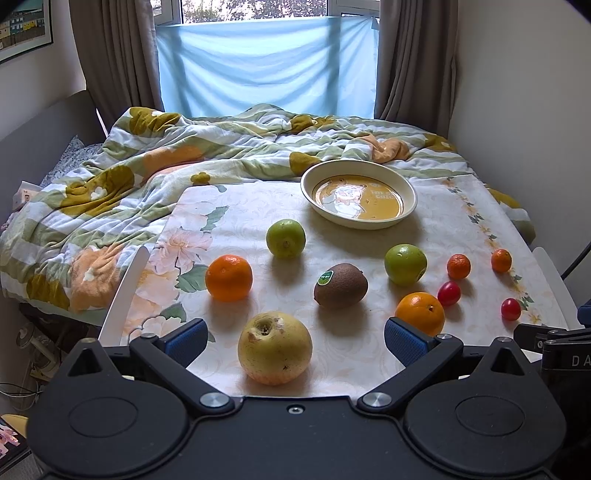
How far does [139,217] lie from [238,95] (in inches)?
42.17

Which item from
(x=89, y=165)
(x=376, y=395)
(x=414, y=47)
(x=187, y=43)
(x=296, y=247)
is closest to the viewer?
(x=376, y=395)

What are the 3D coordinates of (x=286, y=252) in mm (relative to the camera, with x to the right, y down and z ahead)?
(-12, -6, 348)

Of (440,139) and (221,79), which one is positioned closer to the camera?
(440,139)

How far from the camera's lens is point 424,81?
3.843 feet

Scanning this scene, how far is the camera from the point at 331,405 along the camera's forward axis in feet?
0.199

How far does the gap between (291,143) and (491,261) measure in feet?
3.016

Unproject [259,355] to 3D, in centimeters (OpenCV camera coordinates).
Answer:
(-3.1, 8.3, 22.2)

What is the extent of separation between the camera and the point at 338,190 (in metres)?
0.472

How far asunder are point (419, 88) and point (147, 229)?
149.6 cm

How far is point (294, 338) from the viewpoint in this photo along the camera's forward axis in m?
0.230

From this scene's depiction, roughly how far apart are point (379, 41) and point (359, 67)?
9.44 inches

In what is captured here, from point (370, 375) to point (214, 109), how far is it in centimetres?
166.2

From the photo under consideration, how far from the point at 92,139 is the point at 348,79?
1530mm

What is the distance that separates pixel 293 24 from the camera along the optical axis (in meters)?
1.106

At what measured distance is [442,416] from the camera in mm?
50

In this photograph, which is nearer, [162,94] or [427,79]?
[427,79]

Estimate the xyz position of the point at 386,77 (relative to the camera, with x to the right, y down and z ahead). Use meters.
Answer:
(0.494, -0.985, 1.210)

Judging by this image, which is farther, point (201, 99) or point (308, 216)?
point (201, 99)

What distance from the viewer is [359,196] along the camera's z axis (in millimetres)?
460

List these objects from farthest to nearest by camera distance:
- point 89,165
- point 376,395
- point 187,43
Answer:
point 187,43 → point 89,165 → point 376,395

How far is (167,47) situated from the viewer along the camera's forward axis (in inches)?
44.03

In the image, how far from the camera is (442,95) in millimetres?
1163
